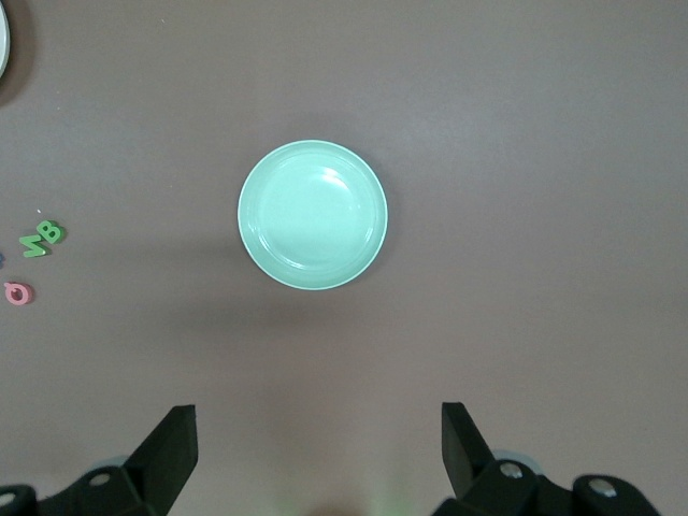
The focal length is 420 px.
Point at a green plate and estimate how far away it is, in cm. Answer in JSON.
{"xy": [312, 199], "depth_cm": 56.6}
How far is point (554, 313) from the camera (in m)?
0.591
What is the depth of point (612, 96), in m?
0.535
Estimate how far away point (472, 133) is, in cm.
54.8
